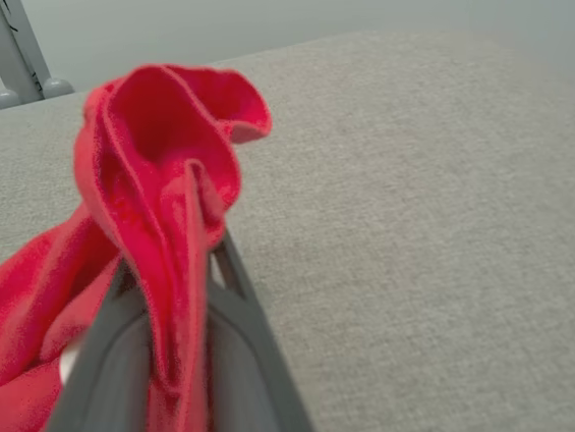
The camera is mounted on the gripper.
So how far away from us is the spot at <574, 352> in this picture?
The spot at <574, 352> sits 19 cm from the camera.

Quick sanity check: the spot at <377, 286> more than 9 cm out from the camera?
yes

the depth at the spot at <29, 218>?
The distance from the camera to the spot at <29, 218> is 24 cm.

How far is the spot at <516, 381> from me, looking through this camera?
From the viewpoint of this photo, the spot at <516, 381> is 18 cm away.

